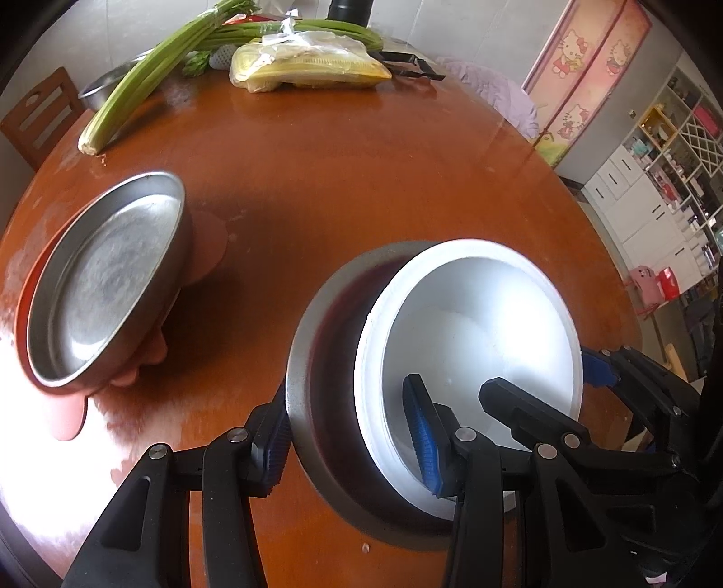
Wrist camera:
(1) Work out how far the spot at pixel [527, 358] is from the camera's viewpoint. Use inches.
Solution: 4.9 inches
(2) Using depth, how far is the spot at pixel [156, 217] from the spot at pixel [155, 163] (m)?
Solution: 0.124 meters
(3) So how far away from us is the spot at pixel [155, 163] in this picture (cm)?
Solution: 18.8 centimeters
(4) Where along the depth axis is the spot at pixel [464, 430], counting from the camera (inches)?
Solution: 3.1 inches
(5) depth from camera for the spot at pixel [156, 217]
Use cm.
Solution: 13.2 centimeters
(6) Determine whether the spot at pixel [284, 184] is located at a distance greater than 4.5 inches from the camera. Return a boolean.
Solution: true
